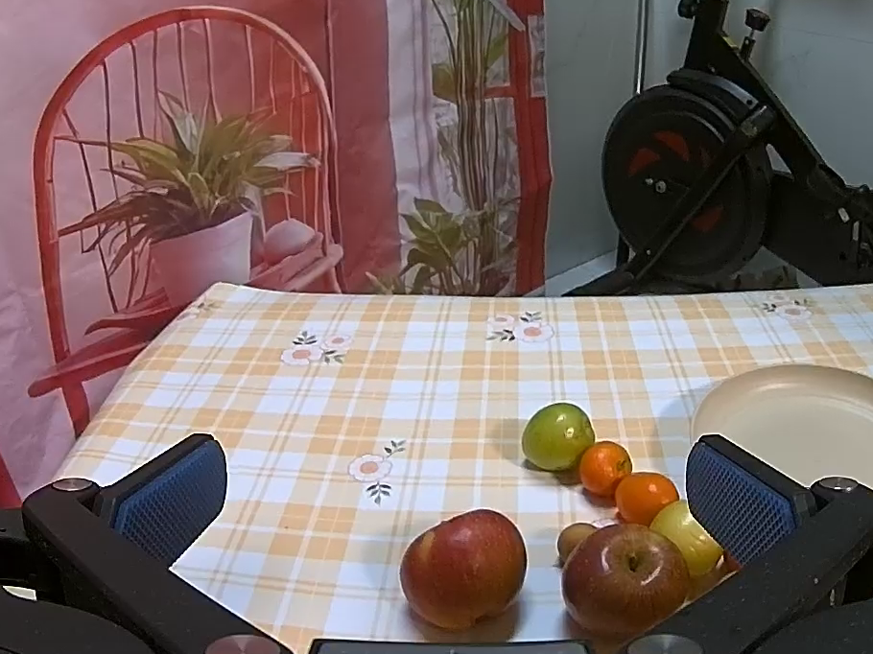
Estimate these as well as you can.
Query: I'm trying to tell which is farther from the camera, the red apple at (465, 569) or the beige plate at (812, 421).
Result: The beige plate
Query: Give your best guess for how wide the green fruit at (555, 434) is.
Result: 4.2 cm
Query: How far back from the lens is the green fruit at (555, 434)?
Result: 45.8 cm
